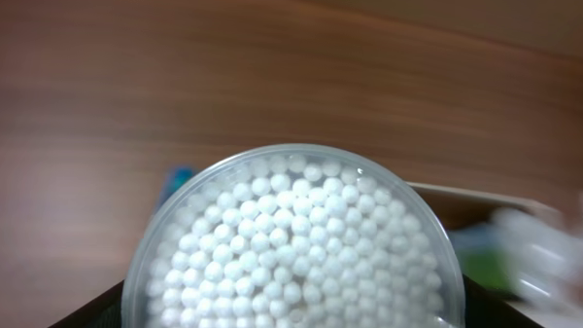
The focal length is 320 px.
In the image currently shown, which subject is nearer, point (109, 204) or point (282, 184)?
point (282, 184)

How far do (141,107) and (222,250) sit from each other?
317 mm

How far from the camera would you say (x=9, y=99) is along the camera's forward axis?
1.075ft

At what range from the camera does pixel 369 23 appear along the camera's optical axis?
0.43 metres

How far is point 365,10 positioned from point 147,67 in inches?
11.77

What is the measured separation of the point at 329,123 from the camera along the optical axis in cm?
37.7

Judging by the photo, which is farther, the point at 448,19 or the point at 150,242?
the point at 448,19

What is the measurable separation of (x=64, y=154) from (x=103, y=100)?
6.7cm

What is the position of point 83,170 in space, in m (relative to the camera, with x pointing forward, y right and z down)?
(0.318, -0.208, 0.007)

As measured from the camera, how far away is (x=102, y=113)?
338 millimetres

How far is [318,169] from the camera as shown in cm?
8.0

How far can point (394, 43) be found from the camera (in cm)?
43.0

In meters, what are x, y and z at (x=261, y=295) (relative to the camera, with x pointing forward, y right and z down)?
(0.078, -0.007, 0.033)

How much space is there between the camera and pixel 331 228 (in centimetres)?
7.9

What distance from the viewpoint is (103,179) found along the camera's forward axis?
31.8 cm

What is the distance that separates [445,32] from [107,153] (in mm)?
468

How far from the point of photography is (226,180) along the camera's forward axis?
8.0 centimetres

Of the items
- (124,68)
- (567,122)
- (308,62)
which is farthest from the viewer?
(567,122)

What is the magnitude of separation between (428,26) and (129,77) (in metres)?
0.40

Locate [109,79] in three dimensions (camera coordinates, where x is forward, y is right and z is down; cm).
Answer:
(35.1, -20.1, -9.3)

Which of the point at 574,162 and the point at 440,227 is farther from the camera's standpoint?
the point at 574,162

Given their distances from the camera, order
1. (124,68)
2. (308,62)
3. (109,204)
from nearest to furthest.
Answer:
(109,204), (124,68), (308,62)

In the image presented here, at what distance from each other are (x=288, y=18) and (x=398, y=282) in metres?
0.40
